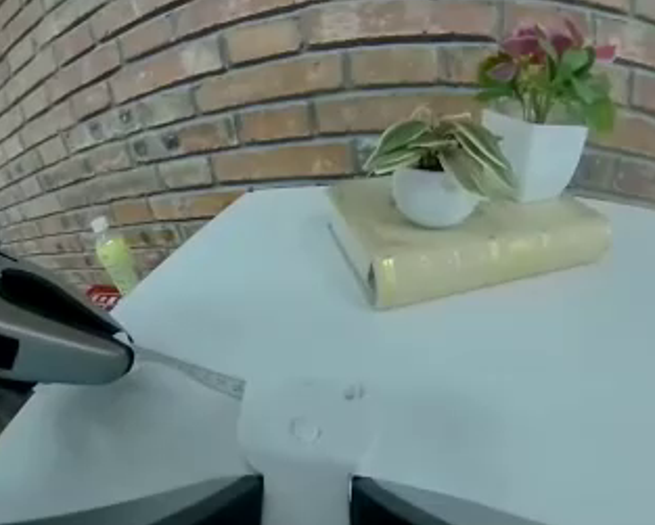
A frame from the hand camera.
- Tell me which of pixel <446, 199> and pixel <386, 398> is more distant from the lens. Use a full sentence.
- As for pixel <446, 199> and pixel <386, 398>, the farther away is pixel <446, 199>.
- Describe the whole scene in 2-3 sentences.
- A white tabletop sits in front of a brick wall, with a thick cream book holding two plants in white pots. A grey and black device comes in from the left, with a thin pale strip running from it toward a whitish object by the gripper at the bottom. A bottle of yellow-green liquid is visible beyond the table edge on the left.
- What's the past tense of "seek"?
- sought
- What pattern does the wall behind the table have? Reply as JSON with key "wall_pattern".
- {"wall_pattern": "brick"}
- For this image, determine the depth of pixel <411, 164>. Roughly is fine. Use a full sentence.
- The camera sees pixel <411, 164> at a depth of 200 millimetres.
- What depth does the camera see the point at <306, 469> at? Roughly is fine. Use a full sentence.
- Measured from the camera, the point at <306, 469> is 97 millimetres away.
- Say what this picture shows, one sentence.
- A wrist or gripper camera view of a white table with two potted plants on a thick cream book, a pale object near the gripper, and a grey and black device at the left.
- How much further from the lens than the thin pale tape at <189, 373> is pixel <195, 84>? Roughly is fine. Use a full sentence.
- The difference in camera distance, pixel <195, 84> minus the thin pale tape at <189, 373>, is 262 millimetres.
